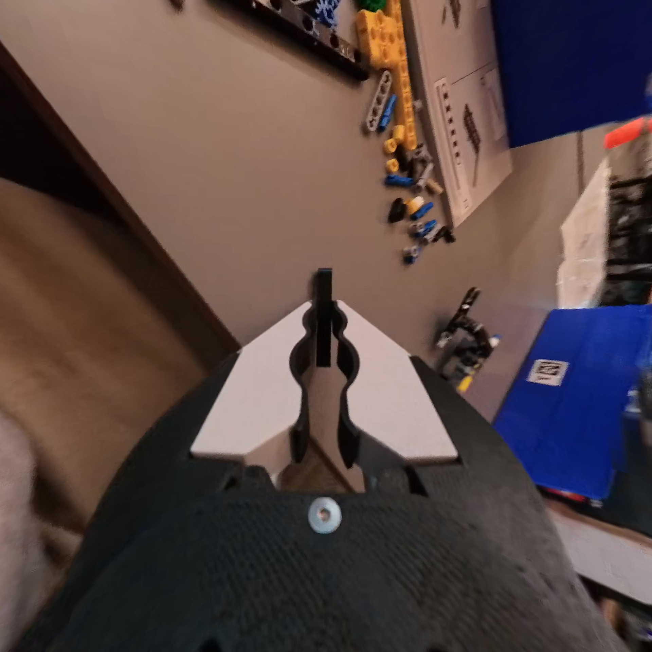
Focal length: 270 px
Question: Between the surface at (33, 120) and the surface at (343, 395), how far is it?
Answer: 18.2 cm

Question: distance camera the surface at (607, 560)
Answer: 24.7 cm

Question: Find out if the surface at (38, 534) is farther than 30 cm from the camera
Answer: no

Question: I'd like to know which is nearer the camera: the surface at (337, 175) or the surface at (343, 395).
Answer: the surface at (343, 395)

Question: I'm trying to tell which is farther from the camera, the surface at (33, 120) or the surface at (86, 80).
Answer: the surface at (33, 120)

